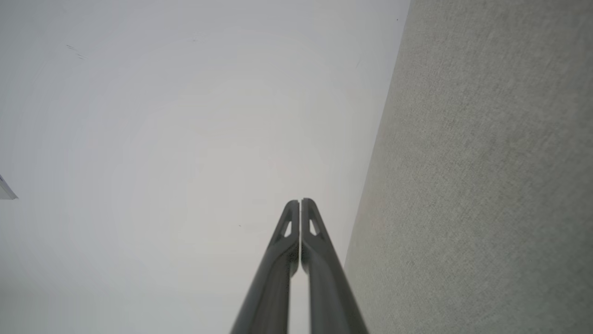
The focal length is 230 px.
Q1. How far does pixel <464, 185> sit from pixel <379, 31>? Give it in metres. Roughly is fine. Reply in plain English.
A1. distance from pixel <379, 31> to pixel <464, 185> is roughly 0.41 m

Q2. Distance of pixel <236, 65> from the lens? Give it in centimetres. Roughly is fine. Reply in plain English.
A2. Pixel <236, 65> has a depth from the camera of 47 cm.

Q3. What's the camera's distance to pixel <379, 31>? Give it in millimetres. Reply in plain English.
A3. Relative to the camera, pixel <379, 31> sits at a depth of 462 mm.

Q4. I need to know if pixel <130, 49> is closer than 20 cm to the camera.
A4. No

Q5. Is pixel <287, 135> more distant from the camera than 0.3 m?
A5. Yes

